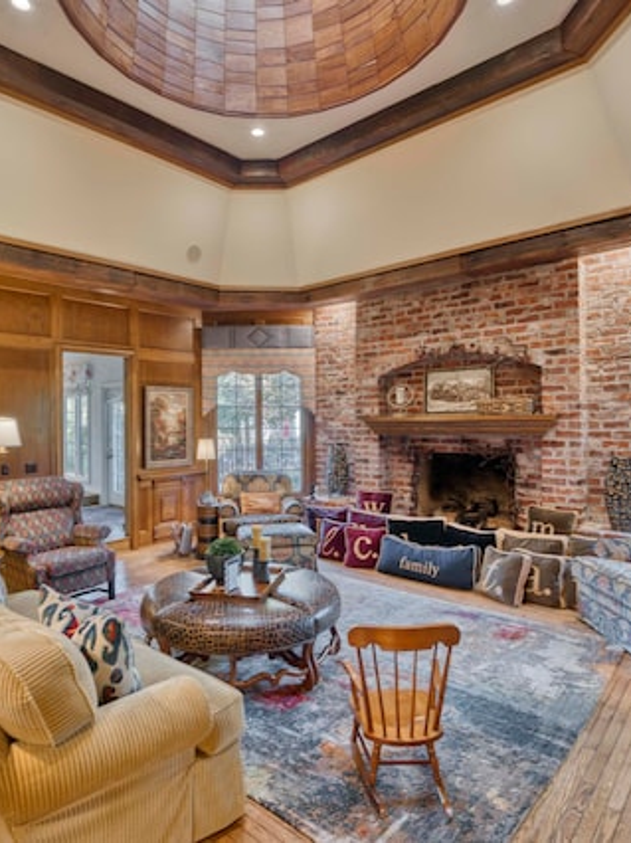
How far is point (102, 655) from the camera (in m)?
2.037
